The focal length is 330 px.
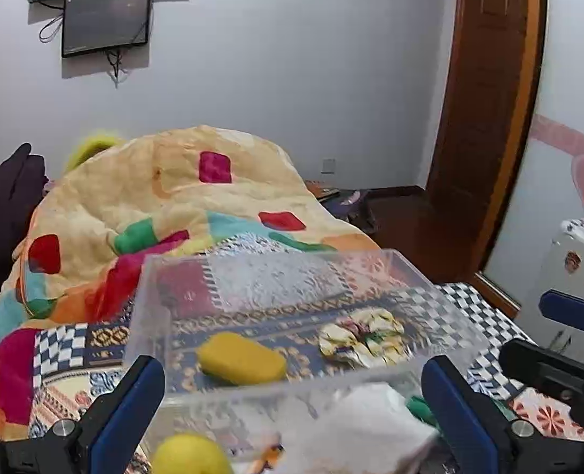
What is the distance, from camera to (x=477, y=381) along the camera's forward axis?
0.873ft

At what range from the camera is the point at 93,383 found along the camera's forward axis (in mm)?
222

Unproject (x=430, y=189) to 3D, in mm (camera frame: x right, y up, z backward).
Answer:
(1044, 378, -2316)

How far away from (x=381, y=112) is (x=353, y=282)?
189.6 cm

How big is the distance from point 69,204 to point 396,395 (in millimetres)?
781

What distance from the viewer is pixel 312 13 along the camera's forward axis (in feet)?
4.783

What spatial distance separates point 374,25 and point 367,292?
187.8 cm

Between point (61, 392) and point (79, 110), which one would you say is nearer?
point (61, 392)

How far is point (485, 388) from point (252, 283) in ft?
0.853

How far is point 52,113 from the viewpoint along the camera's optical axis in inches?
44.53

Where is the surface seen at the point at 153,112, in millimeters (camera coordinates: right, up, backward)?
(-652, 605, -1388)

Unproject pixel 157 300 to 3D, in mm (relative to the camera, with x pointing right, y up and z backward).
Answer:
(-123, -56, -279)

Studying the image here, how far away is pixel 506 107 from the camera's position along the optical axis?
1571 millimetres

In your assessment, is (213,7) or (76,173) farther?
(213,7)

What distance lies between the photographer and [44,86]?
105.2 cm

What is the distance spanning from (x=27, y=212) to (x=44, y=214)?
69mm

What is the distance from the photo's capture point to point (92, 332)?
0.278m

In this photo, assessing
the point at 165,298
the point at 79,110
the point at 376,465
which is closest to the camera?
the point at 376,465

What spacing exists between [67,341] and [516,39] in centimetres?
231.9

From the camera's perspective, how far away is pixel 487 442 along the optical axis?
0.057 m

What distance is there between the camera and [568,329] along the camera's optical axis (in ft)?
1.903

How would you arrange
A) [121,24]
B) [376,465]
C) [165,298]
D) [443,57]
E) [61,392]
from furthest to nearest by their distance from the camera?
1. [443,57]
2. [121,24]
3. [165,298]
4. [61,392]
5. [376,465]

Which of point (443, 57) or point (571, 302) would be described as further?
point (443, 57)
